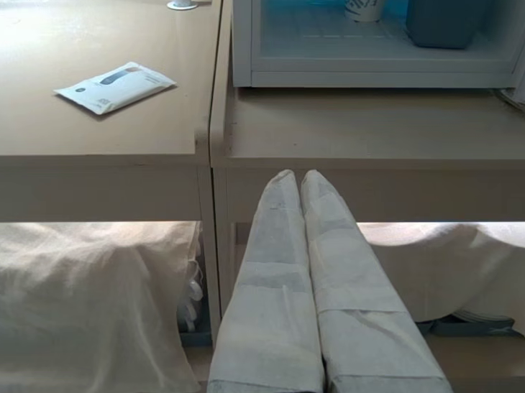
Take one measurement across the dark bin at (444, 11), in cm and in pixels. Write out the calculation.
Actual span ≈ 8.9 cm
Endpoints: (409, 6), (483, 18)
Span in pixels = sqrt((483 - 409)^2 + (18 - 6)^2) = 75 px
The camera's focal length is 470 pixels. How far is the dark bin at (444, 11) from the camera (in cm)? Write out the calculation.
Depth = focal length * actual span / span in pixels = 470 * 8.9 / 75 = 55.8 cm
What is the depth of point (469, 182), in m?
0.540
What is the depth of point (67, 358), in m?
0.842
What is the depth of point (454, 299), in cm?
83.9
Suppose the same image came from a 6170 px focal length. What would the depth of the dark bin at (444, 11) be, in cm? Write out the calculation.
Depth = focal length * actual span / span in pixels = 6170 * 8.9 / 75 = 732.2 cm
